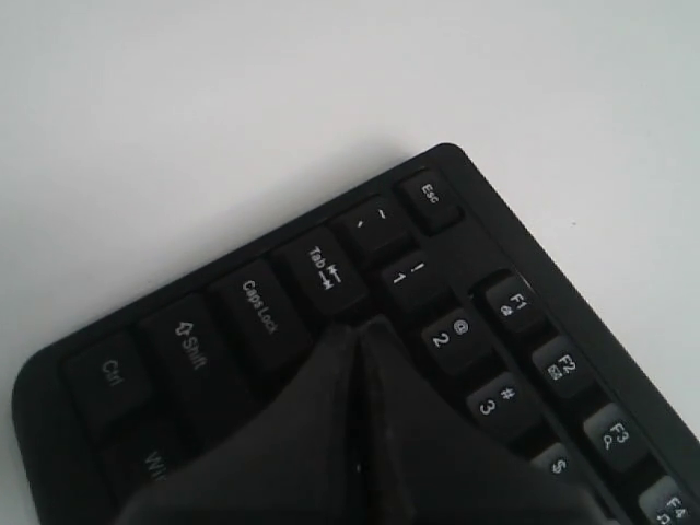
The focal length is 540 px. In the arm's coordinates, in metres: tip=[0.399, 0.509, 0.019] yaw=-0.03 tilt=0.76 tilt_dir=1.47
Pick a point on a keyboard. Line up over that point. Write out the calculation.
Keyboard: at (421, 246)
Where the gripper would land: (344, 406)
Gap right in the image ≈ 0.020 m
Gap up in the image ≈ 0.042 m
Image right, in the arm's axes = (cos(yaw), sin(yaw)) = (cos(-0.03), sin(-0.03)) = (1.000, -0.030)
Image up, in the arm's axes = (-sin(yaw), cos(yaw)) = (0.030, 1.000)
Move = gap right · image right + gap up · image up = 0.020 · (1.000, -0.030) + 0.042 · (0.030, 1.000) = (0.021, 0.041) m
Target = tip + move = (0.399, 0.509) + (0.021, 0.041) = (0.420, 0.550) m
Length of the move = √(0.021² + 0.041²) = 0.046 m
Already lined up (within 0.02 m)? 0.046 ≥ 0.02, so no
